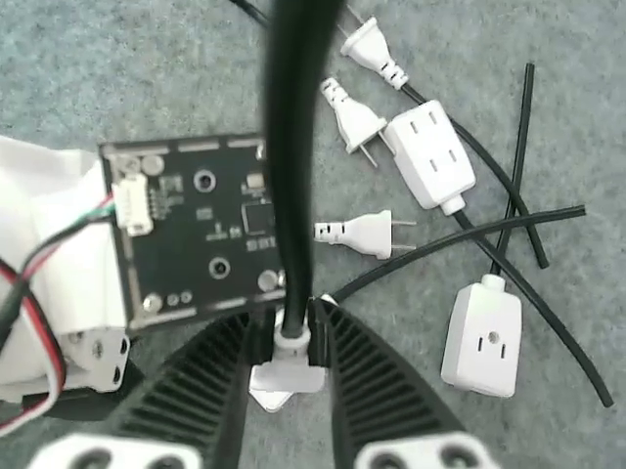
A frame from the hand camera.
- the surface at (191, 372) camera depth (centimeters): 9
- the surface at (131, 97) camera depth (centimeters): 22
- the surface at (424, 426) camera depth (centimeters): 8
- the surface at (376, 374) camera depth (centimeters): 10
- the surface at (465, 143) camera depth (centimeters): 25
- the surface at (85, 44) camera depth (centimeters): 22
